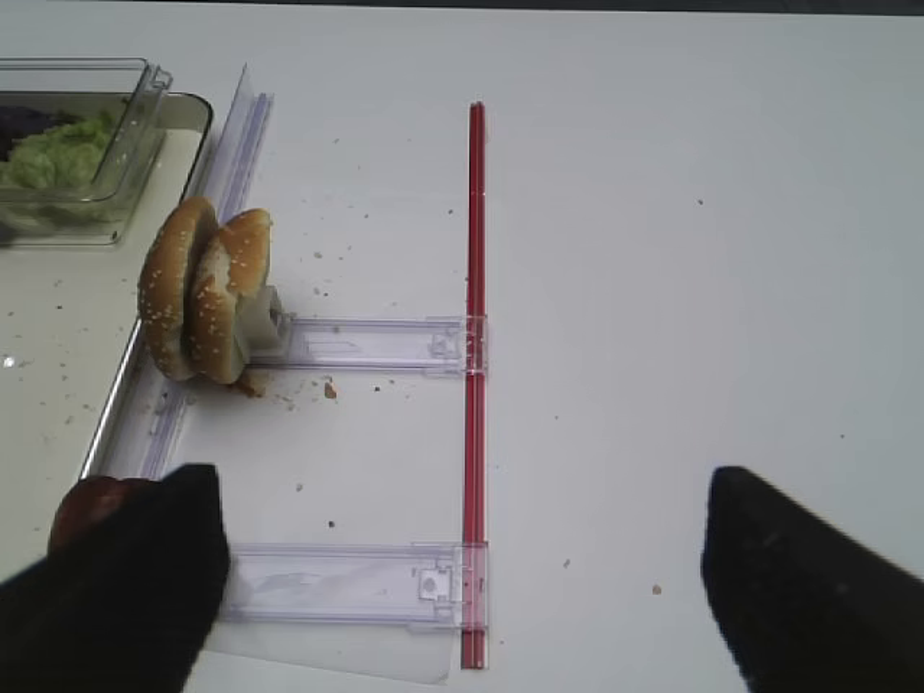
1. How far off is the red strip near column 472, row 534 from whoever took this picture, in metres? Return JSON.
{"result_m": 0.344}
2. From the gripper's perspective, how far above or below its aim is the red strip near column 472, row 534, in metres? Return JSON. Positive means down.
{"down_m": 0.148}
